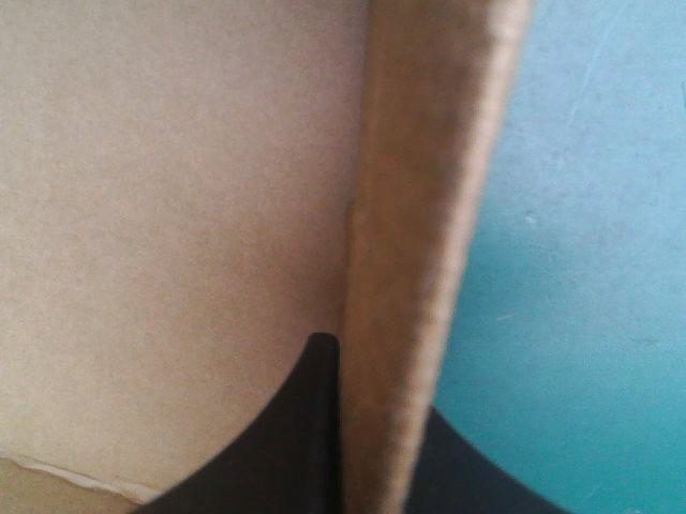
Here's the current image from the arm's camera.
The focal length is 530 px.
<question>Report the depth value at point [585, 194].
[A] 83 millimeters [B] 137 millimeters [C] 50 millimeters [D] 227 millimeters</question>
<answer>B</answer>
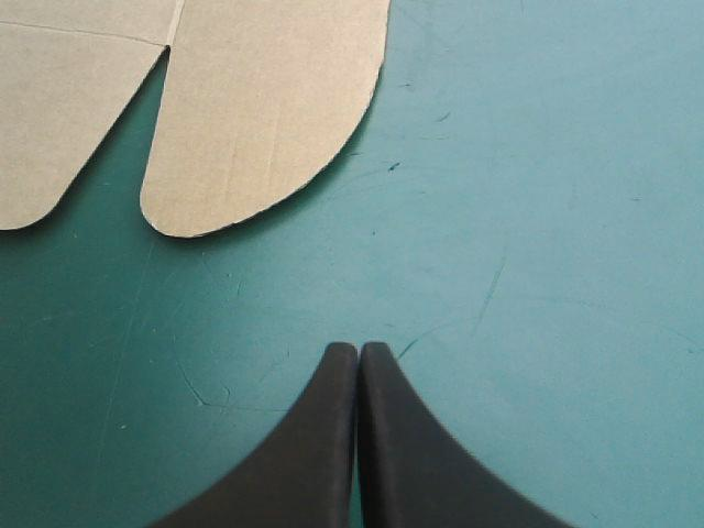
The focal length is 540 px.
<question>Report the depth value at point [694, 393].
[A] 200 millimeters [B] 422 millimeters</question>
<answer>A</answer>
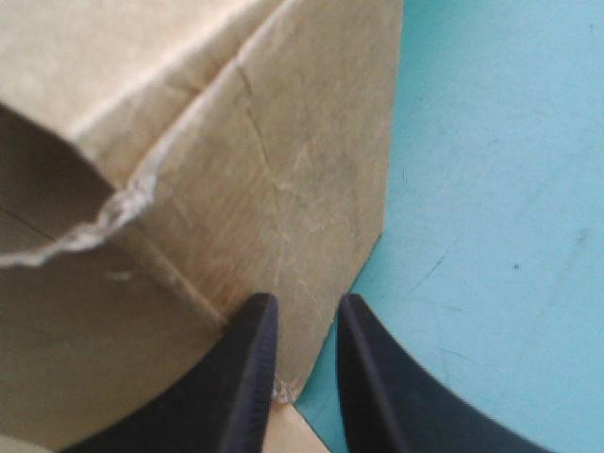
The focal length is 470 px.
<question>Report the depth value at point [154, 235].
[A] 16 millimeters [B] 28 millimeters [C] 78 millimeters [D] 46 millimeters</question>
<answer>C</answer>
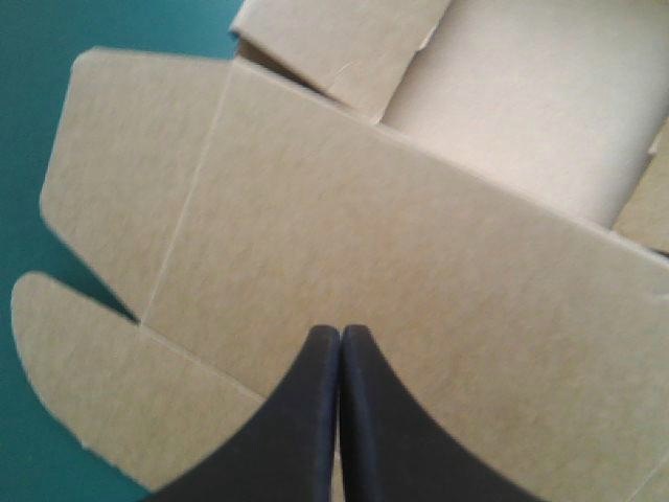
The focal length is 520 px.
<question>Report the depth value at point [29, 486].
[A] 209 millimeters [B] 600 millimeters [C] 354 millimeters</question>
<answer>C</answer>
